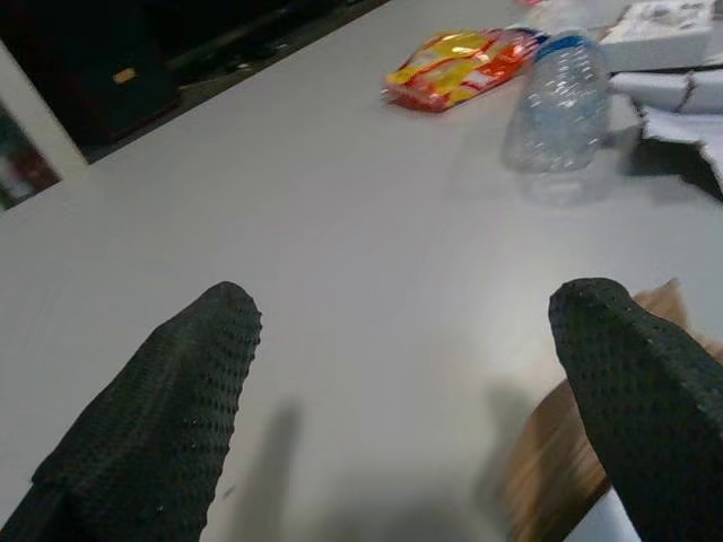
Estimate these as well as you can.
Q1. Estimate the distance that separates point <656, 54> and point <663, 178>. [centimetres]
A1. About 13.9 centimetres apart.

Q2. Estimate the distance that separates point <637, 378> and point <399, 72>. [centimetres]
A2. About 40.2 centimetres apart.

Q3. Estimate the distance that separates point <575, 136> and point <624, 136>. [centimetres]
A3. About 4.9 centimetres apart.

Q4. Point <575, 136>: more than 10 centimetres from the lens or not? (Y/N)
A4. Y

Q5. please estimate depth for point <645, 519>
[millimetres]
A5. Its depth is about 69 millimetres.

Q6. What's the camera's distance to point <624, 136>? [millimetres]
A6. That's 270 millimetres.

